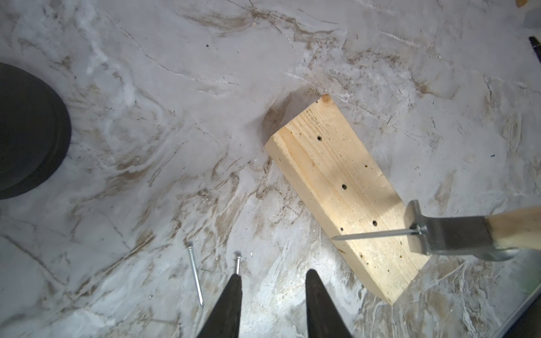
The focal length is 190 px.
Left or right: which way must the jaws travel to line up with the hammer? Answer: right
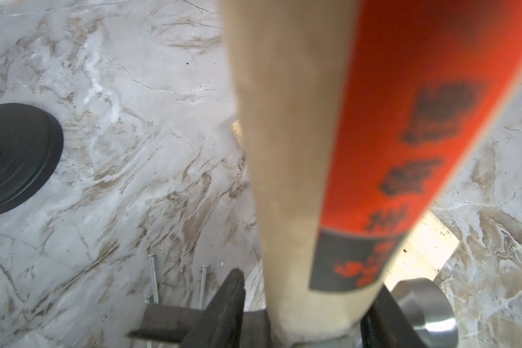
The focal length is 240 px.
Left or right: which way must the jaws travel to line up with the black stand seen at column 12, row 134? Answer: left
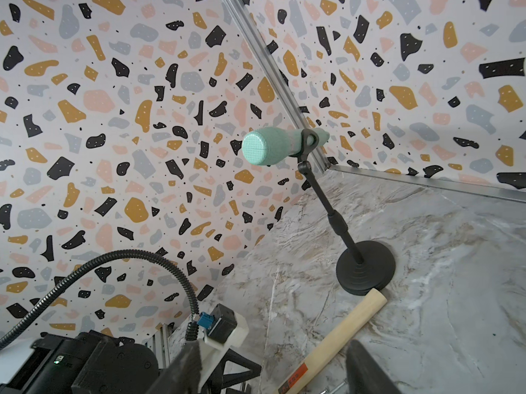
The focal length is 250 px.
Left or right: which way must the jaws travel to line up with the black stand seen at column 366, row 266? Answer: right
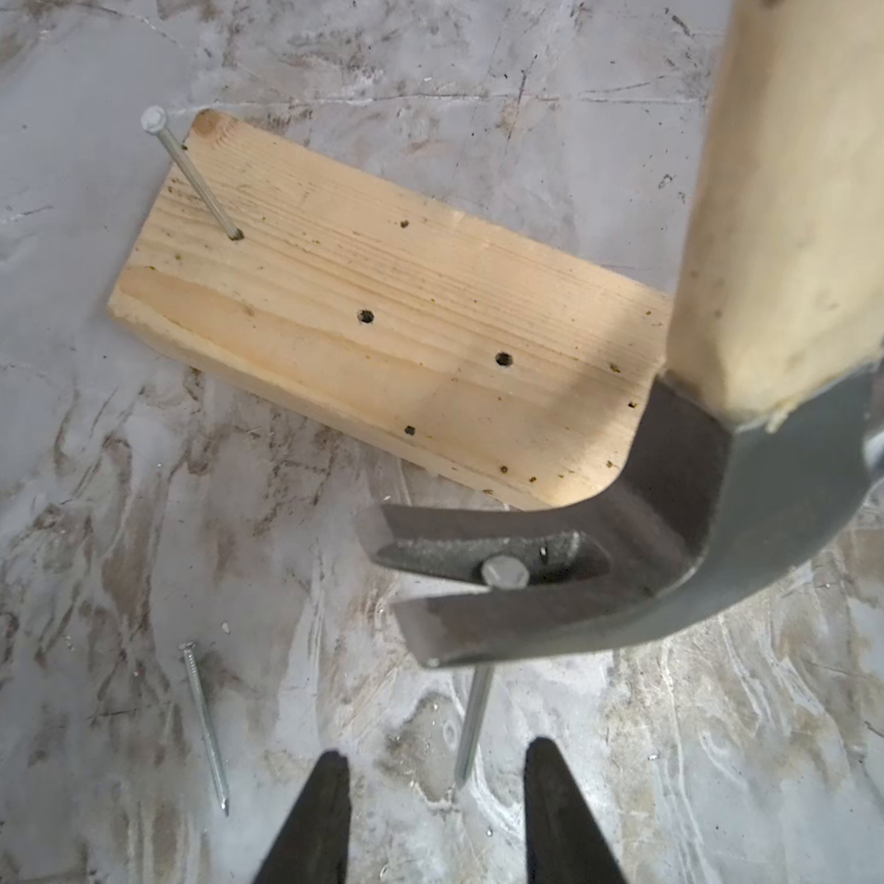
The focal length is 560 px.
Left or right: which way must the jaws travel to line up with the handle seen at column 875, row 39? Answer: right
